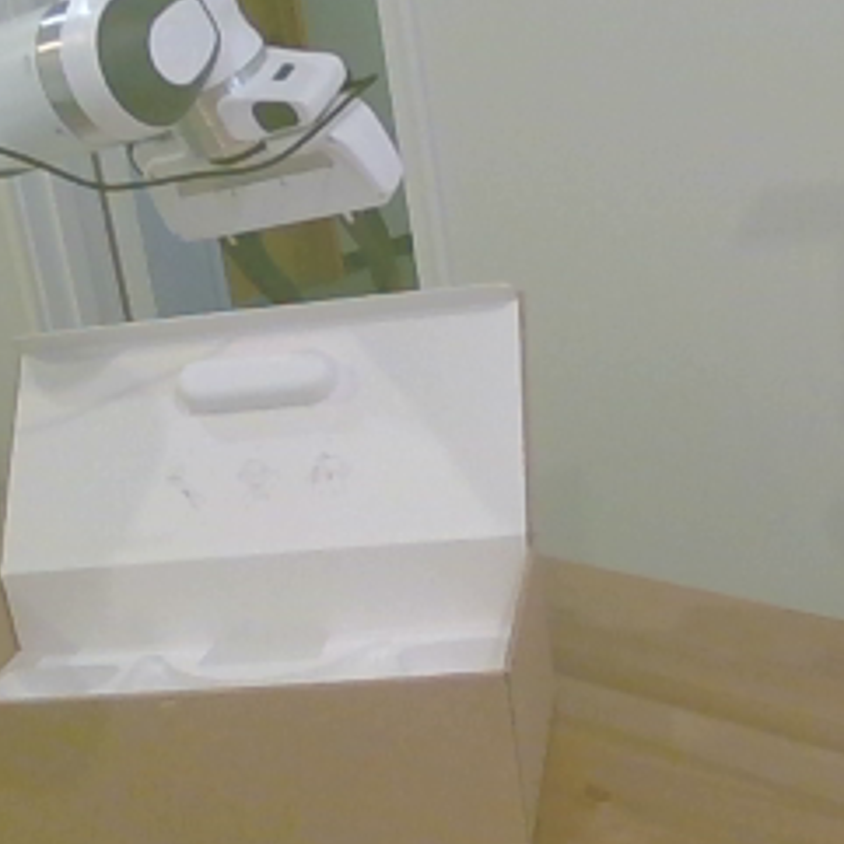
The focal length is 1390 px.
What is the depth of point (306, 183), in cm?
98.2
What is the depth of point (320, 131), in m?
0.936
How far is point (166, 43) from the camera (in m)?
0.839
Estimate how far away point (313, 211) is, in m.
0.998
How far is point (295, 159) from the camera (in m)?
0.973
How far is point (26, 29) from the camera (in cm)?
85.2
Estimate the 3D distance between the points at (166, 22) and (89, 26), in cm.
4.6
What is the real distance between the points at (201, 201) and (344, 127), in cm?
14.8
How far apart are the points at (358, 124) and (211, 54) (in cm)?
11.8
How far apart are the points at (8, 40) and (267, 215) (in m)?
0.226
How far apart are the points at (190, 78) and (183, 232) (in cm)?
21.6
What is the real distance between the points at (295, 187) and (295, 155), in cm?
2.6
